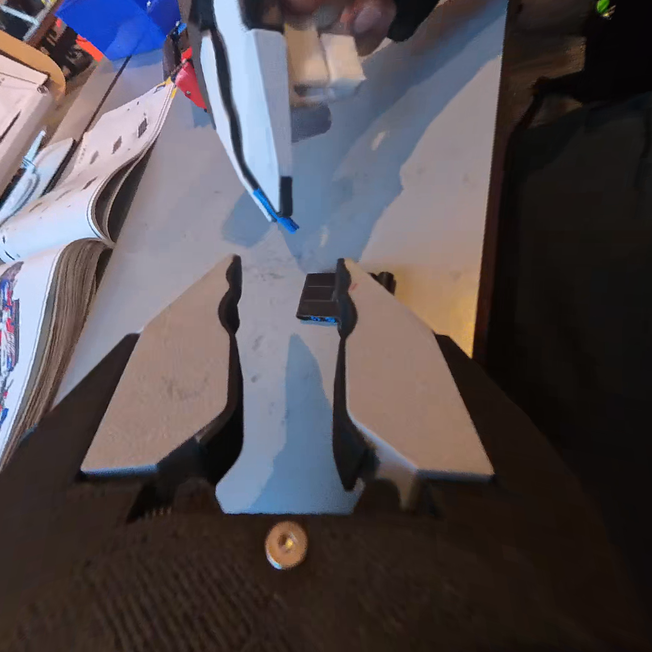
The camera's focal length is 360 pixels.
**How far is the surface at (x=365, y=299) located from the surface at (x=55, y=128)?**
I'd say 90.8 centimeters.

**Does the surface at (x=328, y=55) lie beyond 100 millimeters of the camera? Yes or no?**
Yes

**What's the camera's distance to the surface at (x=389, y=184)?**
That's 19.4 centimeters.

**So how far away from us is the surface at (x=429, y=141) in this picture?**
19.1 centimeters, roughly.

